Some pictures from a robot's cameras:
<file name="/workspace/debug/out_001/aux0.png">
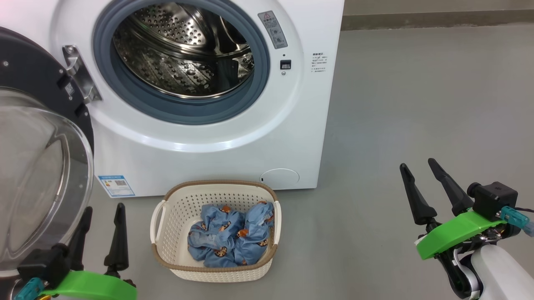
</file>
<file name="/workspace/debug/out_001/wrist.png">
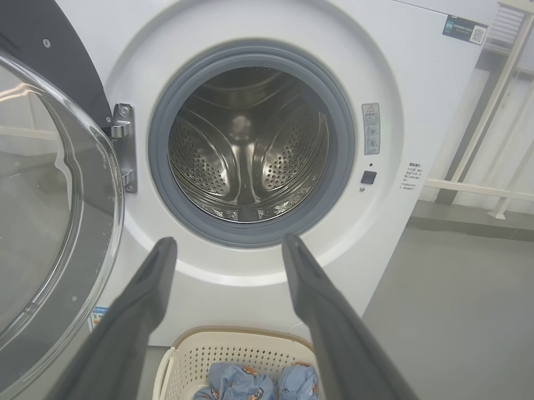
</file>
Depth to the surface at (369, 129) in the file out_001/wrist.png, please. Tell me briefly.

46.5 cm from the camera.

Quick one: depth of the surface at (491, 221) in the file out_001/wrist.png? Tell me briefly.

Maybe 157.6 cm.

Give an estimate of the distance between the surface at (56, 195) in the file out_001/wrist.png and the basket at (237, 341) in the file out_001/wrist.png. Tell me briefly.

It comes to 42.8 cm.

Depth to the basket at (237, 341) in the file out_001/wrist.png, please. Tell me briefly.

I'd say 53.6 cm.

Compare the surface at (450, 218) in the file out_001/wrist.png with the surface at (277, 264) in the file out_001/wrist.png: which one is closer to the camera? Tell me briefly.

The surface at (277, 264) in the file out_001/wrist.png is nearer.

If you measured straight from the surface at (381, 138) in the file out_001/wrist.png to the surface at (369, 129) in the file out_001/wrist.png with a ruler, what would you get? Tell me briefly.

approx 2.7 cm

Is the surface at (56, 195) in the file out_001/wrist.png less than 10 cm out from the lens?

No.

